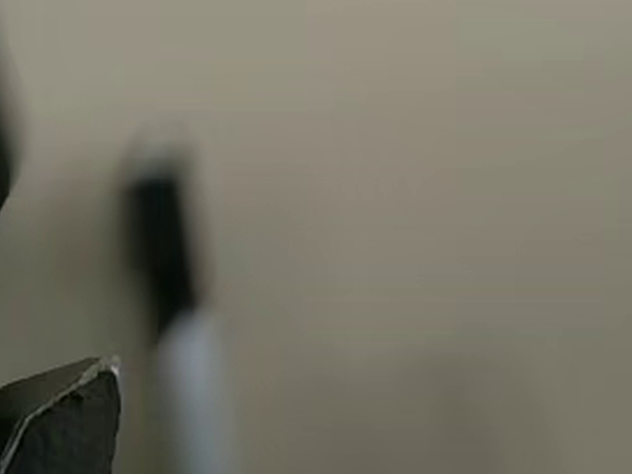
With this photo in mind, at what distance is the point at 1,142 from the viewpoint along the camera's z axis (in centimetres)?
17.8

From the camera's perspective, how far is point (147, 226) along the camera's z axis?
0.170 metres

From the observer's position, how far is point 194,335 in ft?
0.526

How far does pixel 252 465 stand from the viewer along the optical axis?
0.482 feet

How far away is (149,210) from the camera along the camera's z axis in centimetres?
17.2

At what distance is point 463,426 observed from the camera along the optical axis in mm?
147

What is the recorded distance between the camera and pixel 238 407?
15.3 cm

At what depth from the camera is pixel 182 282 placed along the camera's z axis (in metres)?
0.165
